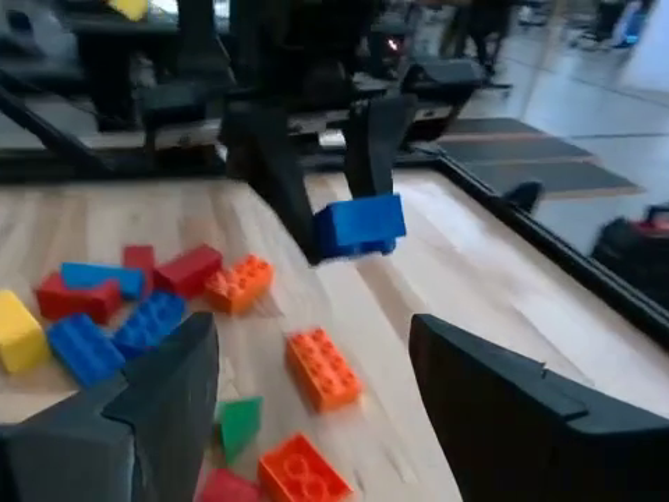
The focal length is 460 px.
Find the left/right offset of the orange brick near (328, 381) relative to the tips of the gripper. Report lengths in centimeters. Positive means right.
2.4
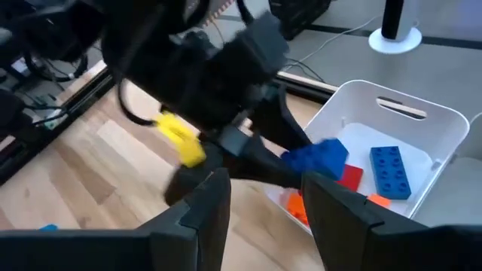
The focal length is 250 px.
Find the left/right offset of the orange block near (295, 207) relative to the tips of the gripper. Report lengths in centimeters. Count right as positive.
4.8
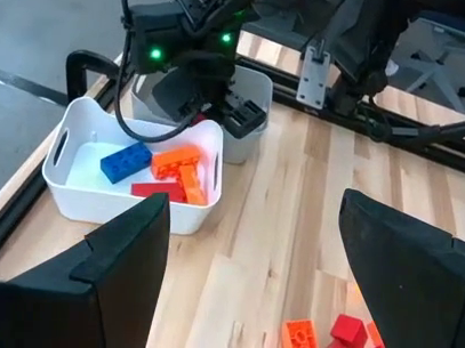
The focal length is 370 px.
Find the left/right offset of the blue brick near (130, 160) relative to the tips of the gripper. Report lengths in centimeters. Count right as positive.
-13.0
